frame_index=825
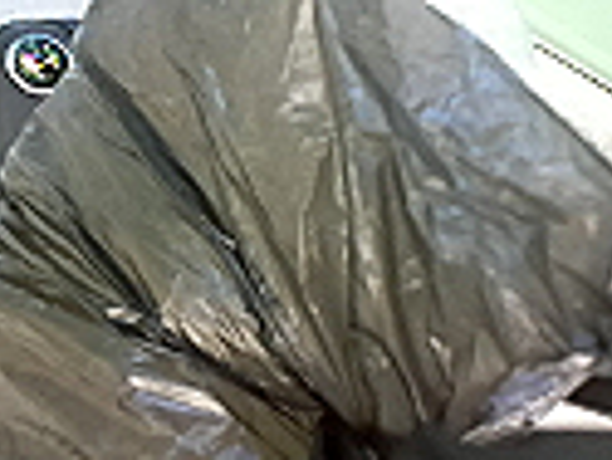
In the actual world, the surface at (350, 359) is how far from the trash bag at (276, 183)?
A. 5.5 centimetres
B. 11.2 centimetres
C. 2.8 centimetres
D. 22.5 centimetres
A. 5.5 centimetres
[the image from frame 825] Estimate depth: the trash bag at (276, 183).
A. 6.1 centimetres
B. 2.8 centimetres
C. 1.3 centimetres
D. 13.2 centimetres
D. 13.2 centimetres
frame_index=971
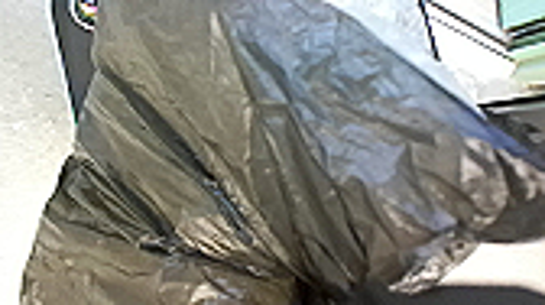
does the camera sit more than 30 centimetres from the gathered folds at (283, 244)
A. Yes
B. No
B. No
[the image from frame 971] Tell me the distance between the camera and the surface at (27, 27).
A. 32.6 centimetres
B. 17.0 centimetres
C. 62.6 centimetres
C. 62.6 centimetres
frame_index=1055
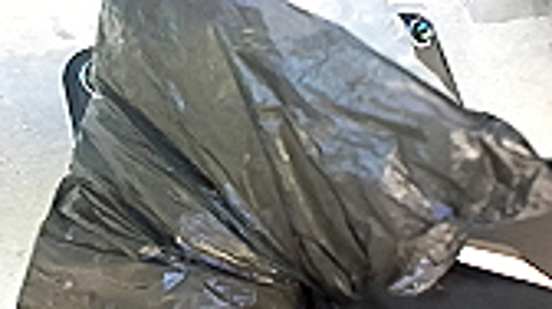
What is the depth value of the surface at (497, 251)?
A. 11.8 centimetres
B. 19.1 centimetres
B. 19.1 centimetres
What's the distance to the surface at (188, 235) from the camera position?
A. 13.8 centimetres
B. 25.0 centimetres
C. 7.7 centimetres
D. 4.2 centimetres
A. 13.8 centimetres
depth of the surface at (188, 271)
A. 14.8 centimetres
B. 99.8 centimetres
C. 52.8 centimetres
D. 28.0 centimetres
A. 14.8 centimetres
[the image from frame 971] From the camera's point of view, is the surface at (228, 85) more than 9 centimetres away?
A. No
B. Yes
B. Yes
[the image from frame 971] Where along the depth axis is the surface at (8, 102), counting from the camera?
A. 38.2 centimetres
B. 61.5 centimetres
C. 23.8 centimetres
B. 61.5 centimetres
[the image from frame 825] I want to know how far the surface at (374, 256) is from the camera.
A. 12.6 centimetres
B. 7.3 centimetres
A. 12.6 centimetres
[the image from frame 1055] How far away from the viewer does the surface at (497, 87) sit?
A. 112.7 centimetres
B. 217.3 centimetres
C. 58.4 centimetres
A. 112.7 centimetres
